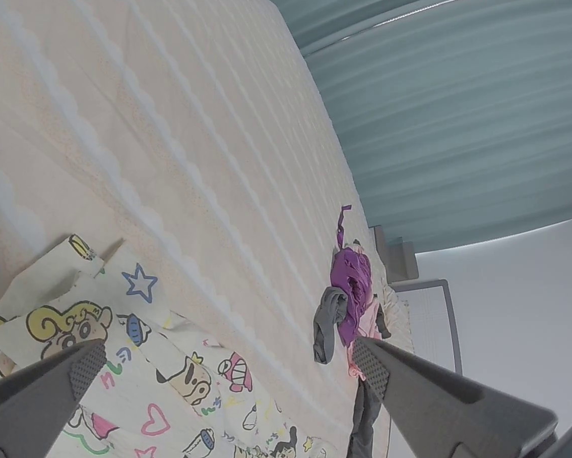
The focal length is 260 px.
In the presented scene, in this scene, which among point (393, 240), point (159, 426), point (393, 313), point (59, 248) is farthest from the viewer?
point (393, 240)

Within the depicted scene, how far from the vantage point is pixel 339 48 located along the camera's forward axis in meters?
1.174

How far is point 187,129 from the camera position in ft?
0.822

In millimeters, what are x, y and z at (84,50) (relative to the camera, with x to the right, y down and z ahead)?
(-158, -149, 145)

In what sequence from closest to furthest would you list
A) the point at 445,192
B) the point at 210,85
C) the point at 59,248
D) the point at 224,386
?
1. the point at 59,248
2. the point at 224,386
3. the point at 210,85
4. the point at 445,192

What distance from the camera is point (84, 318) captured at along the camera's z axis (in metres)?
0.102

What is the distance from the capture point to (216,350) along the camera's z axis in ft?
0.702

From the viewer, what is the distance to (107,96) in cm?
16.5

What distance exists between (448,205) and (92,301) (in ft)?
6.917

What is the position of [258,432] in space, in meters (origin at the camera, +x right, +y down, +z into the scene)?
(-0.021, 0.234, 0.259)

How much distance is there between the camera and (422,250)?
7.189 feet

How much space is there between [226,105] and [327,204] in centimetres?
44.4

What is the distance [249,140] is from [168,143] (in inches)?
6.71

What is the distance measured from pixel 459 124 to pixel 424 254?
110.0 cm

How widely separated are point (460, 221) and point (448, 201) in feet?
0.782

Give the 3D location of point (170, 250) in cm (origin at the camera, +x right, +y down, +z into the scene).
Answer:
(-9.5, 1.9, 20.2)

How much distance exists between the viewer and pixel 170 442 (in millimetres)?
138

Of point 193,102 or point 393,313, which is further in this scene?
point 393,313

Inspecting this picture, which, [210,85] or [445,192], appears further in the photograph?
[445,192]

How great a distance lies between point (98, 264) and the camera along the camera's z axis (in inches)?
5.17

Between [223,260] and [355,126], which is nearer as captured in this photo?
[223,260]

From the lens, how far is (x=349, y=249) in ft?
2.263

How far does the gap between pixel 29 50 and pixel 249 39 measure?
19.21 inches
